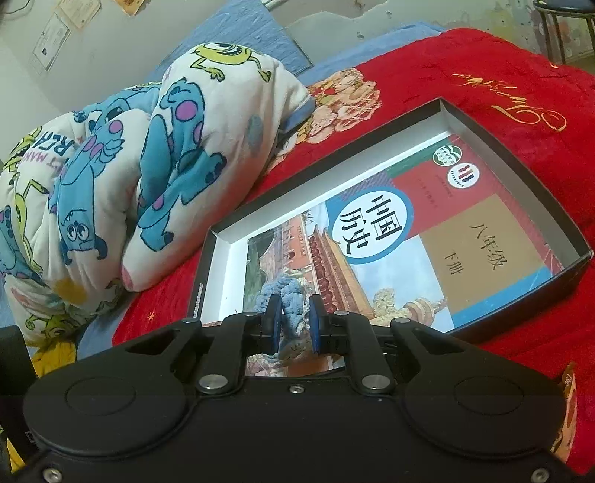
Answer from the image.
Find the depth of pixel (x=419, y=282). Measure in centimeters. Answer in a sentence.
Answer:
Pixel (x=419, y=282) lies at roughly 17.8 cm from the camera.
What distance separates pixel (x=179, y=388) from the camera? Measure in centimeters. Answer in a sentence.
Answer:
In camera coordinates, pixel (x=179, y=388) has a depth of 5.1 cm.
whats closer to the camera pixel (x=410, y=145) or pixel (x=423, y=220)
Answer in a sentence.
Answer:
Of pixel (x=410, y=145) and pixel (x=423, y=220), nearest the camera position is pixel (x=423, y=220).
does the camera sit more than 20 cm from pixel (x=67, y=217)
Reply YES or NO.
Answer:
YES.
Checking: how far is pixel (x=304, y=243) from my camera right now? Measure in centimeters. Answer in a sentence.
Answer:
Measured from the camera, pixel (x=304, y=243) is 27.4 cm away.
